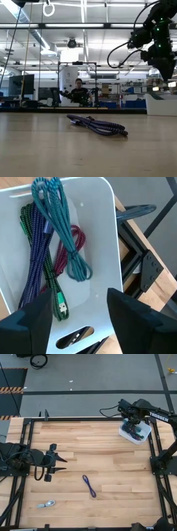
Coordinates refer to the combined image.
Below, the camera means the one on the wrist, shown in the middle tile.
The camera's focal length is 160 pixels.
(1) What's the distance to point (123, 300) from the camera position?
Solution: Roughly 8.8 cm.
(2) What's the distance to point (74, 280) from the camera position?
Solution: Roughly 26.5 cm.
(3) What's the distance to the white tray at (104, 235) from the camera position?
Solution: Roughly 20.5 cm.
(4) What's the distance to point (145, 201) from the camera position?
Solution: Roughly 138.3 cm.
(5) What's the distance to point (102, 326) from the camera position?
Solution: Roughly 23.9 cm.
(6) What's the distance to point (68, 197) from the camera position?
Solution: Roughly 22.0 cm.
